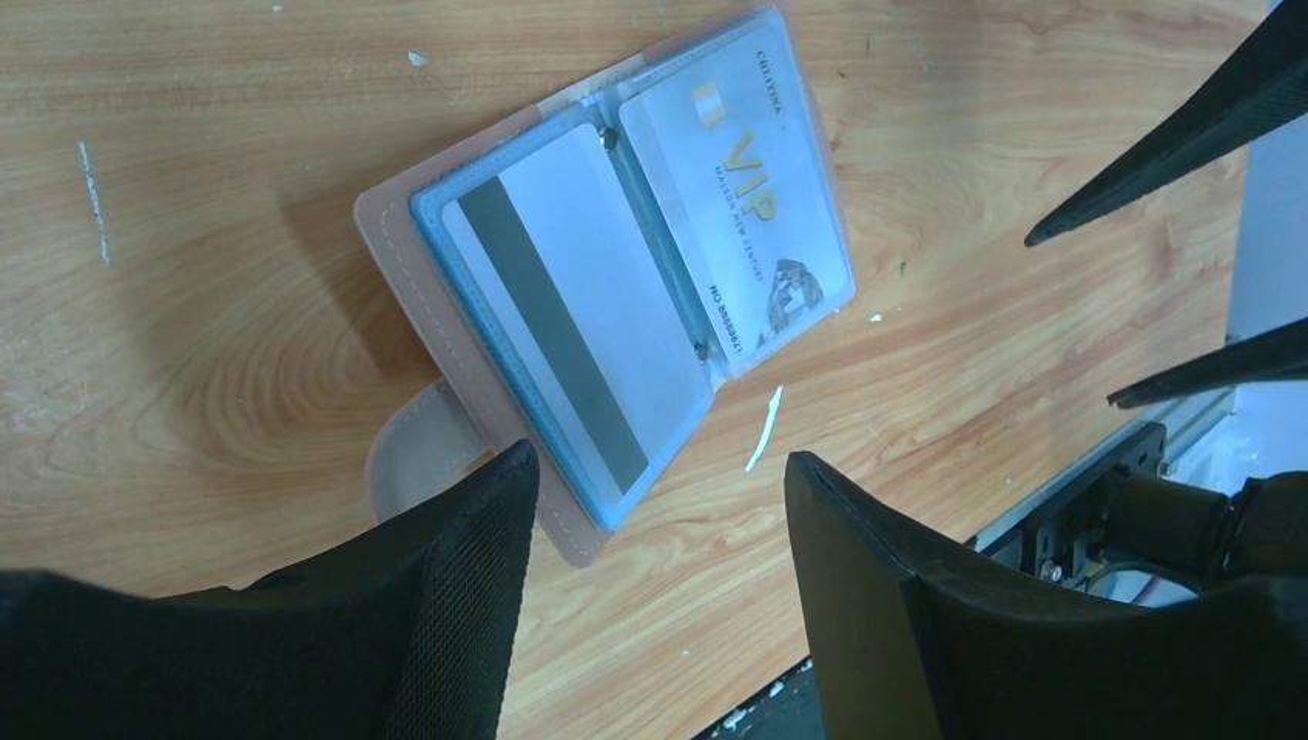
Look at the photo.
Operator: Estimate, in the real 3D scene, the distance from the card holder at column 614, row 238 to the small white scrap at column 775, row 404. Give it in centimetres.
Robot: ~10 centimetres.
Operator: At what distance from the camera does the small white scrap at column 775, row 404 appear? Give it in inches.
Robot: ~10 inches.
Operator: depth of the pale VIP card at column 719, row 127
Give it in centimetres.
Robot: ~19 centimetres.
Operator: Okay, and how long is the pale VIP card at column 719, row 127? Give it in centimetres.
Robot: ~9 centimetres.
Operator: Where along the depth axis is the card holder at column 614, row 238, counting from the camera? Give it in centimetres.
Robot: ~17 centimetres.
